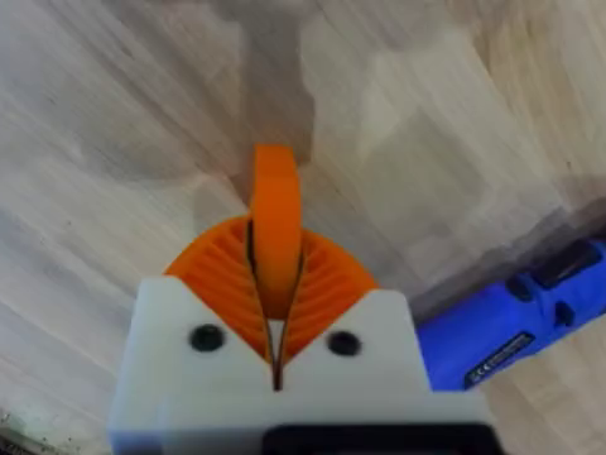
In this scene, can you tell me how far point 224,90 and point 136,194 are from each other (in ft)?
0.24

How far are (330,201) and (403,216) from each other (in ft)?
0.15

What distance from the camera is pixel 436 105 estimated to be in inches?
9.72

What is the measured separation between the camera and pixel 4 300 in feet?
0.84

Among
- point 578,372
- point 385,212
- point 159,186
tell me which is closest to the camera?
point 159,186

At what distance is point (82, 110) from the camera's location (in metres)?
0.22

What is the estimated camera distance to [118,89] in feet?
0.71

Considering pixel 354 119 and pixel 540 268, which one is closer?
pixel 354 119

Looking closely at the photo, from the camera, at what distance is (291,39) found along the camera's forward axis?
0.22 metres

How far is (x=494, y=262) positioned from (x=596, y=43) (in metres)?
0.13

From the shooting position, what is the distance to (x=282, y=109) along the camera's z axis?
23.4 centimetres

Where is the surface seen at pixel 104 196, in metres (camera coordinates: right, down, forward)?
(-0.106, -0.017, 0.239)

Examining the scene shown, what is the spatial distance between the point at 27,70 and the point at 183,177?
0.09 metres

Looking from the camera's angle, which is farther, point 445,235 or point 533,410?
point 533,410

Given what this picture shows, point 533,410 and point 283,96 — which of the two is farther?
point 533,410

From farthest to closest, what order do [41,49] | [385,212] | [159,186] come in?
[385,212] → [159,186] → [41,49]

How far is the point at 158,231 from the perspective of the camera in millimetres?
254

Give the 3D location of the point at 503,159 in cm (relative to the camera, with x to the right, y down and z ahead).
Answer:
(11.2, -3.8, 26.8)

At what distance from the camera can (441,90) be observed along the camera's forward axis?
0.799 feet

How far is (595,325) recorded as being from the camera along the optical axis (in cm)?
34.1

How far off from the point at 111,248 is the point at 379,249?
156 millimetres

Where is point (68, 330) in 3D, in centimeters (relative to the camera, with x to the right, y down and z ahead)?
(-14.3, 6.3, 27.3)

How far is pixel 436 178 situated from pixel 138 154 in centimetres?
16.4
